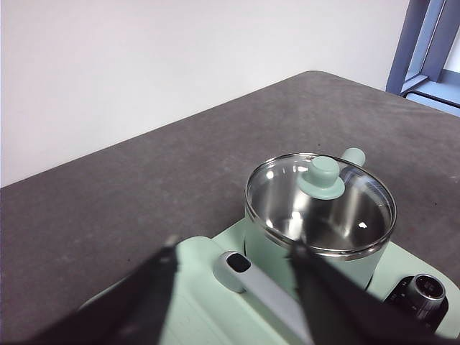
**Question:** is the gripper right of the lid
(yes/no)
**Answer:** no

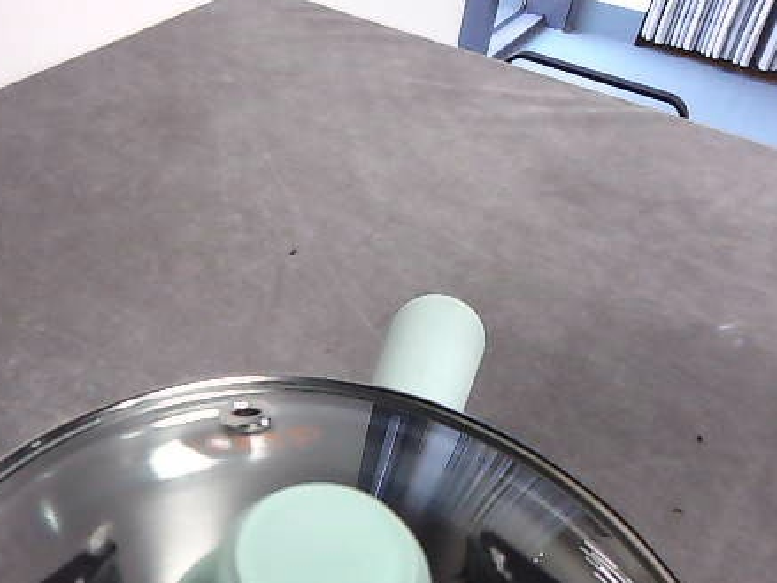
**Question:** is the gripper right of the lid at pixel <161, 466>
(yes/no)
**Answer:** yes

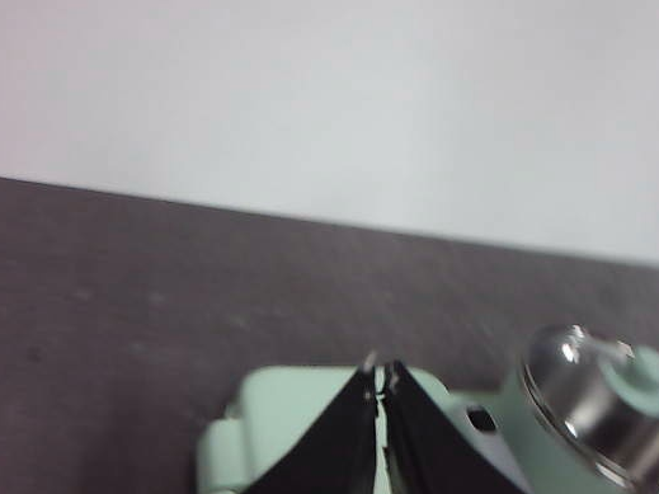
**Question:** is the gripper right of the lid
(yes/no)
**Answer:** no

